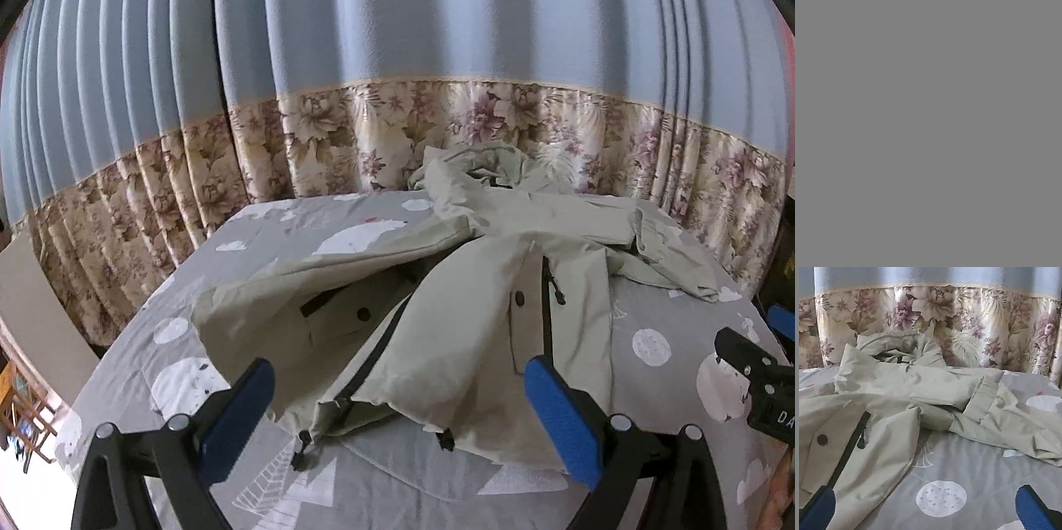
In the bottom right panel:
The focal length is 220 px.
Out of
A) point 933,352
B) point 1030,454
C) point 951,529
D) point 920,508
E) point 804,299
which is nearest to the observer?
point 951,529

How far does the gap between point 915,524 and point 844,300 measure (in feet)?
2.12

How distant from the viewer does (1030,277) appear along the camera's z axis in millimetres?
582

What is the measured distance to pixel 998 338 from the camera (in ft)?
2.06

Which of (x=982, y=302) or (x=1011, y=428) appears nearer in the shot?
(x=1011, y=428)

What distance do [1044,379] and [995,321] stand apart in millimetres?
220

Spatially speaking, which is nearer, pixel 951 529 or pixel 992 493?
pixel 951 529

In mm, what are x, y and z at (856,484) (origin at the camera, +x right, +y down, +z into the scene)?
(-91, 103, 243)

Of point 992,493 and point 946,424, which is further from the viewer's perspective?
point 946,424

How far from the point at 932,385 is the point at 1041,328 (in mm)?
432

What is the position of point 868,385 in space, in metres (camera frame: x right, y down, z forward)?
(-0.123, -0.028, 0.428)

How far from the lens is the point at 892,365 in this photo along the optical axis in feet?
1.64

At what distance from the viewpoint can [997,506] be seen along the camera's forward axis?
0.742ft

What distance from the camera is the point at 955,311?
67.9 cm

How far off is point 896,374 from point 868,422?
0.588ft

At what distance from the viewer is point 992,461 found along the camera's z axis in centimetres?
29.3

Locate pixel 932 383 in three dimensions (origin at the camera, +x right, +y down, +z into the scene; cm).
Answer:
(0.4, -2.7, 40.0)

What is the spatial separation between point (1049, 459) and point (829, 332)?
2.170 feet

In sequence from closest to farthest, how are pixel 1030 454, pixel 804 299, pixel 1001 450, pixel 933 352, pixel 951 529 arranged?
pixel 951 529 < pixel 1030 454 < pixel 1001 450 < pixel 933 352 < pixel 804 299

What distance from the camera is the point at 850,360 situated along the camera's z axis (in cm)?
47.2

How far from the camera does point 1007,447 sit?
0.31 m

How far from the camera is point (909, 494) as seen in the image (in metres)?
0.24

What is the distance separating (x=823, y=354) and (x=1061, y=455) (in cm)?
69.8
